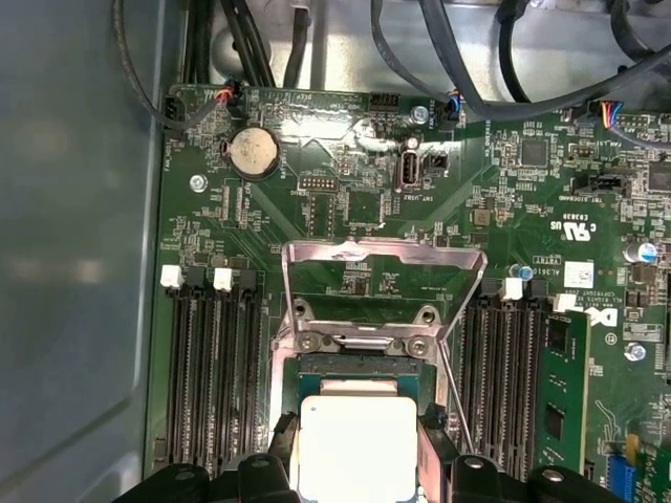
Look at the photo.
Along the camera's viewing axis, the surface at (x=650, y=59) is 16.8 centimetres out.
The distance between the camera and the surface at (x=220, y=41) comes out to 19.8 centimetres.
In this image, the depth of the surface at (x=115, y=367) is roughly 15.4 centimetres.
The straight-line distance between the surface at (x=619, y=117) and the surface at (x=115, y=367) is 23.6 centimetres.
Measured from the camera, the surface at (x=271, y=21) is 19.9 centimetres away.
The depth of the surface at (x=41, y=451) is 11.5 centimetres.
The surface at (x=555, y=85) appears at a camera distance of 19.7 centimetres.
